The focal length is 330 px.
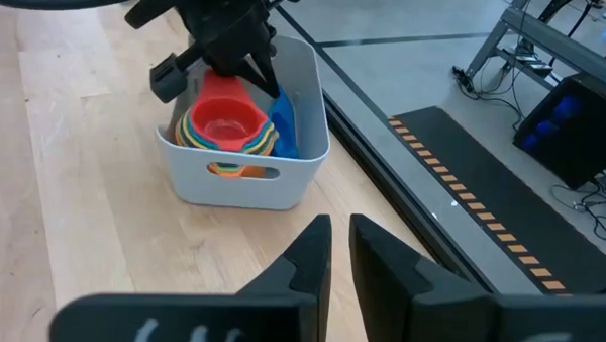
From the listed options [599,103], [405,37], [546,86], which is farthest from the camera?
[405,37]

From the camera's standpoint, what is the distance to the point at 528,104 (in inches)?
89.20

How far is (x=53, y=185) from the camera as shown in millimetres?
281

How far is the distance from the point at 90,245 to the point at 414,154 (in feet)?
5.41

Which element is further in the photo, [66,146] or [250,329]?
[66,146]

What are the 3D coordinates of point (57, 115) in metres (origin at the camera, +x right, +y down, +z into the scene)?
(-0.248, -0.055, 0.330)

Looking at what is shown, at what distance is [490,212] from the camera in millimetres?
1549

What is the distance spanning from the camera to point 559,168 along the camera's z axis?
1837 mm

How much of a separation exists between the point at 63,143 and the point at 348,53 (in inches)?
86.96

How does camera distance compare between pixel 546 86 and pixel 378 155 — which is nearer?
pixel 378 155

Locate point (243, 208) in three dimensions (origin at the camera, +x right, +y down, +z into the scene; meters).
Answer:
(-0.055, 0.036, 0.309)

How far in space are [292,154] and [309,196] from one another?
0.154ft

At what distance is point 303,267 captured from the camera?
68 mm

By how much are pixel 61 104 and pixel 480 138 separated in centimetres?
208.1

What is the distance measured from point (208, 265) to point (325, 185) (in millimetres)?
145

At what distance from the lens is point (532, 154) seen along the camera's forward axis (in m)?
1.93

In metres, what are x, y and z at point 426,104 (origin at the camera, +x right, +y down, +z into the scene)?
(0.787, -0.420, 2.069)

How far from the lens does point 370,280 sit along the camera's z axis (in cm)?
8.2

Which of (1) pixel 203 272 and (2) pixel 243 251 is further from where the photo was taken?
(2) pixel 243 251

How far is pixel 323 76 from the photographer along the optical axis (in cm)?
203.0

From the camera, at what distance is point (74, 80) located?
367 mm

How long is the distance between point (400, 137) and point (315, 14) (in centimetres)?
137.2

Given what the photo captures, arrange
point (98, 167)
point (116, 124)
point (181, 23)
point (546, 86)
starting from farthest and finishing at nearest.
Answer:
point (546, 86), point (181, 23), point (116, 124), point (98, 167)
